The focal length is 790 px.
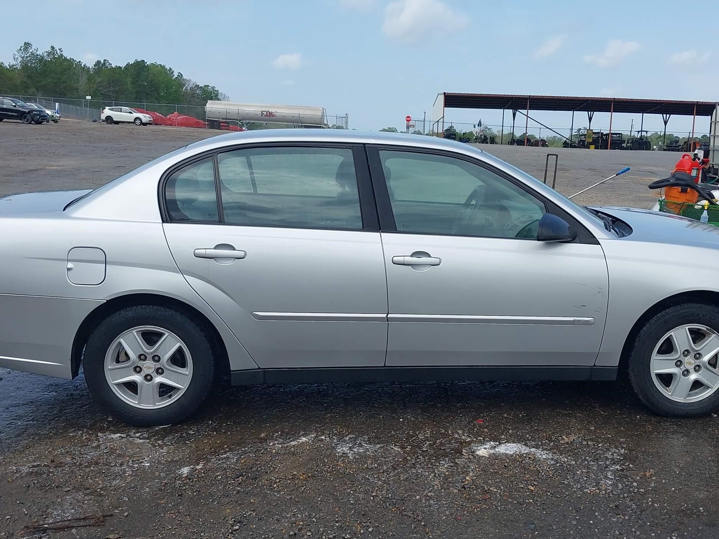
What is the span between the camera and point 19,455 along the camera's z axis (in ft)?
13.6

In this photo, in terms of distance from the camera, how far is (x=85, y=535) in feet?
11.0

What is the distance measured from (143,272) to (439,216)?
1.65 metres

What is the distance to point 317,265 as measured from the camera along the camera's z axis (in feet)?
14.1

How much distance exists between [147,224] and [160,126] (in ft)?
190

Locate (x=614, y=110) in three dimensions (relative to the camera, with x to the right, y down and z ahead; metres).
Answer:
(15.85, -9.93, 48.18)

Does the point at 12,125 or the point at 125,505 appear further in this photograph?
the point at 12,125

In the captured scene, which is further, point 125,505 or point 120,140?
point 120,140

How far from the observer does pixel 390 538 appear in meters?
3.30

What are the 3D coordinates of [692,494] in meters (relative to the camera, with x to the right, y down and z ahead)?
(1.58, 1.07, 3.65)

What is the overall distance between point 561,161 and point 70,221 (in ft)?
79.8

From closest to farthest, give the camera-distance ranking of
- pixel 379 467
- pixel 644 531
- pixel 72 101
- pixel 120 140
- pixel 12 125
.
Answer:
pixel 644 531 < pixel 379 467 < pixel 120 140 < pixel 12 125 < pixel 72 101

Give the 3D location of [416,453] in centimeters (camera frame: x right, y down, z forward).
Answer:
(30, 96, 412)

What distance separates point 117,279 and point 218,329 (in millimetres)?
591

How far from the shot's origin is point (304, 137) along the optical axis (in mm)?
4611

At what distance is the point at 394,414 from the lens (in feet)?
15.3

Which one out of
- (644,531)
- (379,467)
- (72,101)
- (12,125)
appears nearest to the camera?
(644,531)

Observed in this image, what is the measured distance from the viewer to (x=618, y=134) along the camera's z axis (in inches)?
1943

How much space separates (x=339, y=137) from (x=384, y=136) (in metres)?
0.27

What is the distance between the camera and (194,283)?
430 centimetres

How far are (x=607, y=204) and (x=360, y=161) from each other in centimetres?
1124

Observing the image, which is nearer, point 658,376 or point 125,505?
point 125,505

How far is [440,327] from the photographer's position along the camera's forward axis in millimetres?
4363
